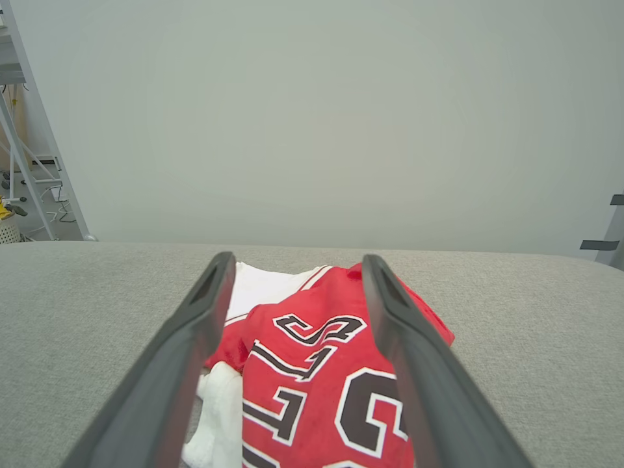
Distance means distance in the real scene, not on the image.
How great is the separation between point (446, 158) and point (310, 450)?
559mm

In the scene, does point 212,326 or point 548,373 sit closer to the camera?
point 212,326

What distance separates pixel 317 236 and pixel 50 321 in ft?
1.636

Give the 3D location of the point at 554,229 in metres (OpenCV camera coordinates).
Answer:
(0.459, -0.009, 0.632)

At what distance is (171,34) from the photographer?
56.6 cm

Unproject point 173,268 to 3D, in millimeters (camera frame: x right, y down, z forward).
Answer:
(-189, 47, 421)

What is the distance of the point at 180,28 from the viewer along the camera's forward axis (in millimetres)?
559

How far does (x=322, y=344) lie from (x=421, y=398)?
15.2cm

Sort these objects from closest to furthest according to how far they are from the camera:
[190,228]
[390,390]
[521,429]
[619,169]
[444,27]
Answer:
[390,390], [521,429], [444,27], [619,169], [190,228]

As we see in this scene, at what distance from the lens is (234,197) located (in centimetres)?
70.1

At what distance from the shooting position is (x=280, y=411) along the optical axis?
17.9 cm

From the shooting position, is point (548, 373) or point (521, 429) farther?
point (548, 373)

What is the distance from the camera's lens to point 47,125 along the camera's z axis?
68.6 cm

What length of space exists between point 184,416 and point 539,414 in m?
0.272

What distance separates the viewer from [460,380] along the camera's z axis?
0.066 m

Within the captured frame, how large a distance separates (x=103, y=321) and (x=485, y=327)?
38.7 centimetres

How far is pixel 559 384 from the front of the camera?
10.21 inches

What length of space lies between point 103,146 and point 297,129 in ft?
1.510

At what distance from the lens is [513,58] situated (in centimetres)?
51.3

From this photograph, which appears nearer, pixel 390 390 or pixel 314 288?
pixel 390 390

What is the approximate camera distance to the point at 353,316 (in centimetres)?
22.4

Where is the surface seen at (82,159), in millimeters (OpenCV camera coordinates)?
(-554, -180, 718)

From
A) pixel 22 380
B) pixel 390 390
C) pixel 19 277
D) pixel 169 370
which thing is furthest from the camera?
pixel 19 277
